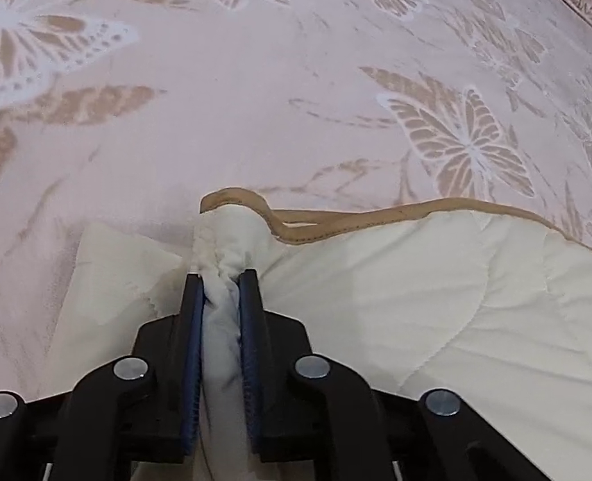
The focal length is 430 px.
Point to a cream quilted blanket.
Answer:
[461, 336]

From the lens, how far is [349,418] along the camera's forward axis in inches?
2.79

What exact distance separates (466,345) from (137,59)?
18.7 cm

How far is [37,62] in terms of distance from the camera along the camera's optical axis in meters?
0.144

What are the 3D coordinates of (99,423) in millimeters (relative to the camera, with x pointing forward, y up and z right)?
(62, -32, -31)

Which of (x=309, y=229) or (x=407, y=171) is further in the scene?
(x=407, y=171)

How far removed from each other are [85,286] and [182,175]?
5.8cm

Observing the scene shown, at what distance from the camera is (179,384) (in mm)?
80

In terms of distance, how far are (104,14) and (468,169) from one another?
8.93 inches

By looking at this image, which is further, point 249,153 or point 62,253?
point 249,153

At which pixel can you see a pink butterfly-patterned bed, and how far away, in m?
(150, 37), 0.179 m

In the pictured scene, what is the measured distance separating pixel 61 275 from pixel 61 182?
1.36 inches

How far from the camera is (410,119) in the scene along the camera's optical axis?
245mm

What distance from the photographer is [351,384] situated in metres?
0.080

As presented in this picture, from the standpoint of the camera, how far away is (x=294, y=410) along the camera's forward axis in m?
0.078

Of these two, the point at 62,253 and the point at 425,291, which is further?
the point at 425,291

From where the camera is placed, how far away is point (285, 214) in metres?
0.168

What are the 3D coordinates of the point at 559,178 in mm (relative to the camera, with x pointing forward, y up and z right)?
(310, 41, 226)

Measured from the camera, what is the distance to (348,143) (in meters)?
0.208
